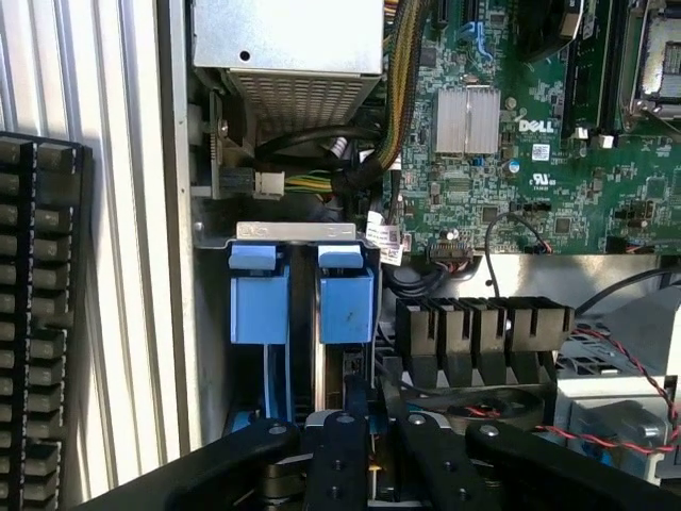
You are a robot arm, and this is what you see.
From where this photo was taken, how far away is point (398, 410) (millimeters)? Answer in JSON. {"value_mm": 118}
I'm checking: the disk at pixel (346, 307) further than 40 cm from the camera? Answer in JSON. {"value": false}
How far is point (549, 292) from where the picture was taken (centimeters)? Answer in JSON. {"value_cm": 33.8}
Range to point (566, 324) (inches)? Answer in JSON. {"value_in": 9.7}
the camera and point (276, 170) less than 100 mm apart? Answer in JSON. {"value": false}
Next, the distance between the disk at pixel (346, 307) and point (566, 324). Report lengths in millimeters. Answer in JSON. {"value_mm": 156}
